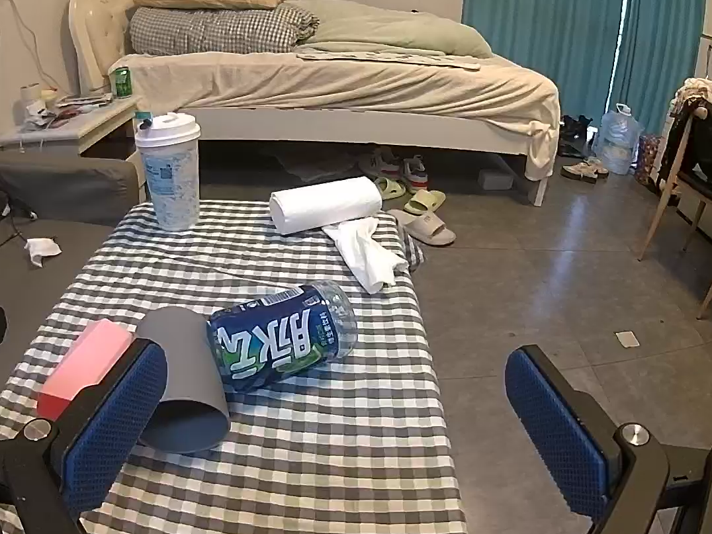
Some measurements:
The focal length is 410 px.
Give the true size of the paper roll at <339, 201> along its longest axis. A rough figure will do.
15 centimetres
Judging by the image, how wide do you think the blue-labelled bottle is? A rough figure will do.
7 centimetres
Is the paper roll at <339, 201> more than 13 centimetres in width?
no
Which is further off, the blue-labelled bottle or the white cloth at <369, 261>?
the white cloth
Can you estimate how far the white cloth at <369, 261> is from the paper roll at <339, 201>? A rough figure will do.
12 centimetres
